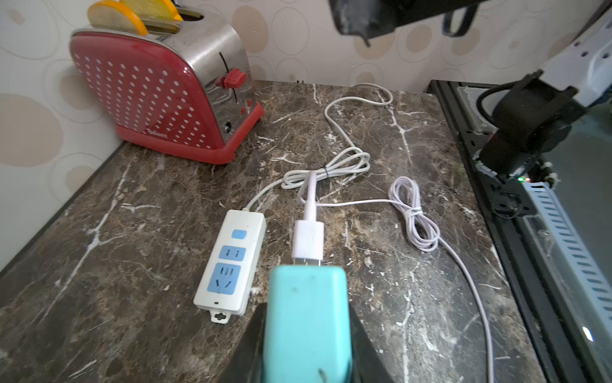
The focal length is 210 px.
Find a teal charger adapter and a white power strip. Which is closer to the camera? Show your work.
Teal charger adapter: at (307, 335), depth ≈ 6.3 cm
White power strip: at (224, 289), depth ≈ 26.3 cm
Compare the depths: 6.3 < 26.3
Closer to the camera: teal charger adapter
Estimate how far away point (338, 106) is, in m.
0.54
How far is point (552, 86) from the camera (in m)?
0.28
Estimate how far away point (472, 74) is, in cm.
59.1
